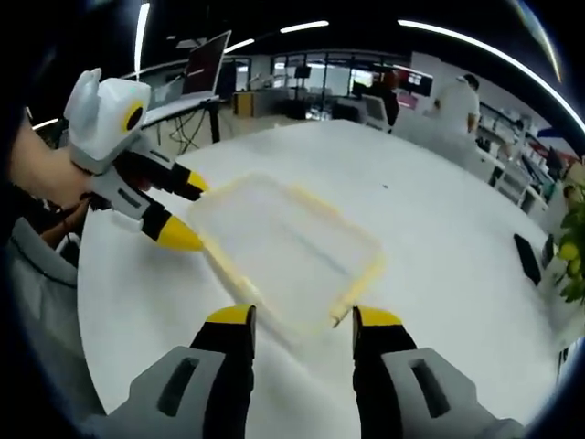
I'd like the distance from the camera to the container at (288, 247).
23.2 cm.
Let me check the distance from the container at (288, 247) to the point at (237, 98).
511.5 cm.
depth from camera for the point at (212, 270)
20.1 cm.
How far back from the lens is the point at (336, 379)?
12.3 cm.
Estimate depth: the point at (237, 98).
394.1 cm.
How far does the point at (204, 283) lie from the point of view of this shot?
18.6 cm.
